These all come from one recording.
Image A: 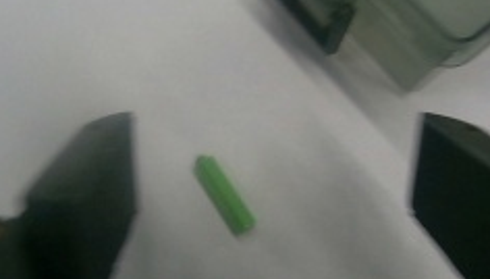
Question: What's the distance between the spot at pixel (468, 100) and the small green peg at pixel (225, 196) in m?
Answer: Around 0.079 m

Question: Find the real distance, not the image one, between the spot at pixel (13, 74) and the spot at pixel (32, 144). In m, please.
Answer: Around 0.026 m

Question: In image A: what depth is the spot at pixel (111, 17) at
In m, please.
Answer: Around 0.152 m

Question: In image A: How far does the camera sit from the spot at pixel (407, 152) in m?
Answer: Around 0.136 m

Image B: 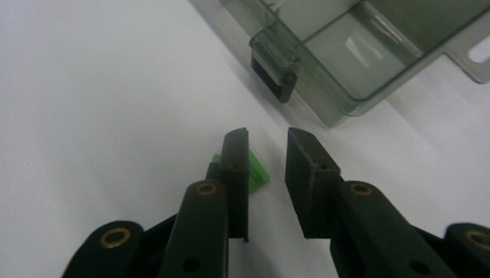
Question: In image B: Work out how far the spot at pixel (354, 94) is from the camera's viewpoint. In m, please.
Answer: Around 0.128 m

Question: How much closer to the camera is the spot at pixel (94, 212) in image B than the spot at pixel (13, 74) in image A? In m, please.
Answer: 0.022 m

